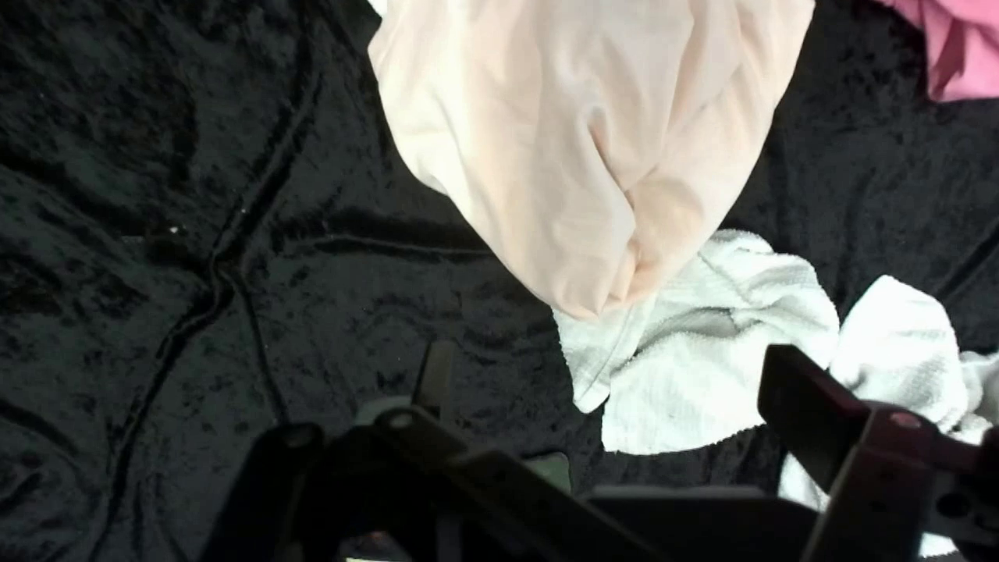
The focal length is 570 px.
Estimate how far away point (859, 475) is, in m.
0.090
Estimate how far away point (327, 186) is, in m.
0.409
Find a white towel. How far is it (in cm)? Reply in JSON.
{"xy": [667, 353], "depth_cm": 41.2}
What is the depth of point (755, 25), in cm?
33.9
